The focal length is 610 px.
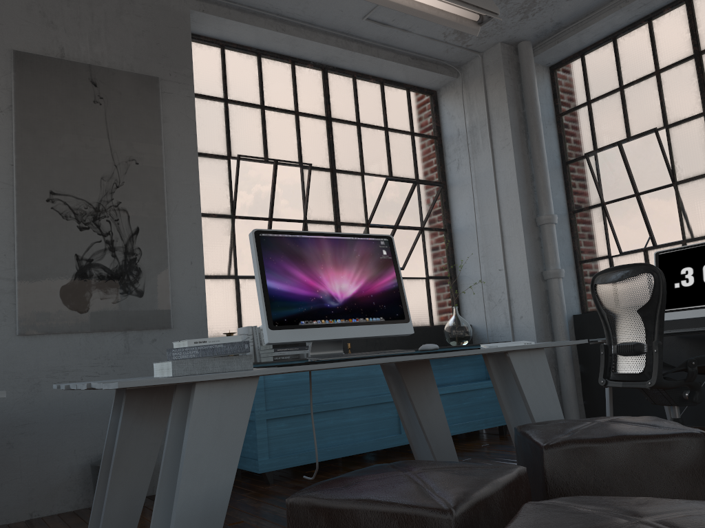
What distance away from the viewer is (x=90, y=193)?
363 centimetres

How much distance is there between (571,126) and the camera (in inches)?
213

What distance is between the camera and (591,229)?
17.2 ft

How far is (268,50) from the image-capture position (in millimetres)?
4846

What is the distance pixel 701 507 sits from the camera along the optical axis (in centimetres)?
106

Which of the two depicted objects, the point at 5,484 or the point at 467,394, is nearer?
the point at 5,484

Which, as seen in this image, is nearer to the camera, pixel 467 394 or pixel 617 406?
pixel 467 394

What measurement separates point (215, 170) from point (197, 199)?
533mm

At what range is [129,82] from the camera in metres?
3.87

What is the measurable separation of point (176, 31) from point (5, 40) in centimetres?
106

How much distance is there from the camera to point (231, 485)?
1825 millimetres

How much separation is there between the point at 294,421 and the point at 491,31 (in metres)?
3.53

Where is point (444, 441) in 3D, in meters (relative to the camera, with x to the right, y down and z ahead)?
(0.50, 0.87, 3.30)

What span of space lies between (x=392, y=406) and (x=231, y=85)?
2.69 meters

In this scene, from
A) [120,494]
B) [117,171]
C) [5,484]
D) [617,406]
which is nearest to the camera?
[120,494]

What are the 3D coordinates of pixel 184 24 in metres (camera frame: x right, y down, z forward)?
(-1.14, -1.75, 4.16)

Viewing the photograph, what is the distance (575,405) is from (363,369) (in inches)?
75.6

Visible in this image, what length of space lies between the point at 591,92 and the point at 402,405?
11.4 feet

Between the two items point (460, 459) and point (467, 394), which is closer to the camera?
point (460, 459)

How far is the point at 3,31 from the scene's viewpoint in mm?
3512

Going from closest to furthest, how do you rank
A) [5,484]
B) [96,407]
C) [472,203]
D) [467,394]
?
1. [5,484]
2. [96,407]
3. [467,394]
4. [472,203]

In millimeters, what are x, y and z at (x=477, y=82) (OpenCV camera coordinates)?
(1113, -1768, 5437)

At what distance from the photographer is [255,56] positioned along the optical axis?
15.8 feet
